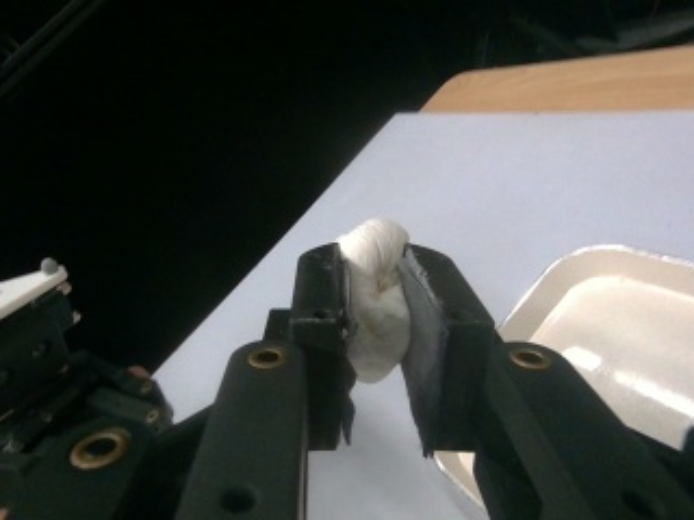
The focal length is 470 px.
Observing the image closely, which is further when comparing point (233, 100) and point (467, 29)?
point (467, 29)

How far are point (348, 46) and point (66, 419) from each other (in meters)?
1.084

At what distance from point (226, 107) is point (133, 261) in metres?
0.397

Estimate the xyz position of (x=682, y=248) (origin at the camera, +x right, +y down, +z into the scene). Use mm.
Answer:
(176, -6, 256)

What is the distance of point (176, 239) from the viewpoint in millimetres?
1051

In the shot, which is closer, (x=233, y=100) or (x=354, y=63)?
(x=233, y=100)

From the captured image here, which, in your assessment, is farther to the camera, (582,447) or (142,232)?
(142,232)

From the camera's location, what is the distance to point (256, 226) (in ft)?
3.701

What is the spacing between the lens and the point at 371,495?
0.869 ft

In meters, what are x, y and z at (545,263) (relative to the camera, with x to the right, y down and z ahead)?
(0.124, 0.002, 0.301)

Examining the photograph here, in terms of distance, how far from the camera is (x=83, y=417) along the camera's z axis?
0.202 m

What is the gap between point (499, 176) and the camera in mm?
384

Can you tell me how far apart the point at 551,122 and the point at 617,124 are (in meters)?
0.055

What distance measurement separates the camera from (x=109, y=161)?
3.106ft

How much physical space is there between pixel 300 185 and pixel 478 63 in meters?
0.600

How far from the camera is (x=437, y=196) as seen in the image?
1.366ft

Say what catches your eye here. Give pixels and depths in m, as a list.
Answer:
- marshmallow [371,302]: 0.097 m

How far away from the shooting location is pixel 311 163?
114.3 cm
